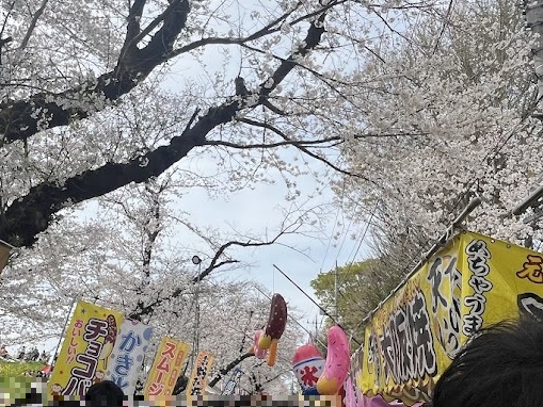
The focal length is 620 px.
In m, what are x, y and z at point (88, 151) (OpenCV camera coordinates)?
(-2.98, -0.83, 9.85)

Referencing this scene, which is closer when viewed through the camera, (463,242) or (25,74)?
(463,242)

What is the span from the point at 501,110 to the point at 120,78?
10.6 metres

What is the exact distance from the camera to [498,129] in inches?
604

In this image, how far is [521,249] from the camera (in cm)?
526

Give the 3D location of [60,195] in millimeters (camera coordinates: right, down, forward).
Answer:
(-2771, -103, 7918)

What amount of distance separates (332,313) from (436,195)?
1511cm

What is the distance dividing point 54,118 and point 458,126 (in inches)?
243

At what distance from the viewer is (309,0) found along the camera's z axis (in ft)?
26.2

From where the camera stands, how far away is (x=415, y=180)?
453 inches

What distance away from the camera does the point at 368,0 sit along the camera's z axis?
824 centimetres

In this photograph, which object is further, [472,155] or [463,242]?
[472,155]

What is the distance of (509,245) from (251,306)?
2677cm

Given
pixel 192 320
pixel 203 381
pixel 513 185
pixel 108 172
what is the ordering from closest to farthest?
pixel 108 172
pixel 513 185
pixel 203 381
pixel 192 320

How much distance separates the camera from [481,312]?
16.8ft

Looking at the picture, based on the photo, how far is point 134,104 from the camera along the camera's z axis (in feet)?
33.7

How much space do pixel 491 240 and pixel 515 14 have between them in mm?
12845

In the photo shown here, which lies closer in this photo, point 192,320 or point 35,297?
point 35,297

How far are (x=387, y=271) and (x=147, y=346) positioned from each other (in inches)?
517

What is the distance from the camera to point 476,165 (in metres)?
13.8

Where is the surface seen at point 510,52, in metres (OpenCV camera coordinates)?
(5.83, -3.71, 15.83)

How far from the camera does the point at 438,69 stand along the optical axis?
11165 millimetres

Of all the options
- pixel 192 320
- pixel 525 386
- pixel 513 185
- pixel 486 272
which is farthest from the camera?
pixel 192 320
